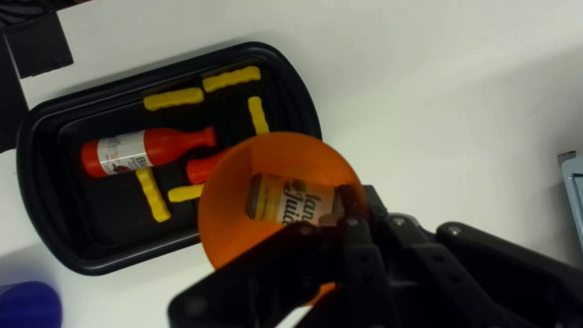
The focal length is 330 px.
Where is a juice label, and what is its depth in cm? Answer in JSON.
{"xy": [122, 154], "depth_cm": 28.1}
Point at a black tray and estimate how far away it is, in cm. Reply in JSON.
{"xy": [102, 233], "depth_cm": 30.8}
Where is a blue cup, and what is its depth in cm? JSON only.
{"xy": [31, 310], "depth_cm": 30.4}
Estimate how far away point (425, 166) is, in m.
0.330
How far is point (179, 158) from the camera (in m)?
0.308
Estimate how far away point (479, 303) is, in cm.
7.8
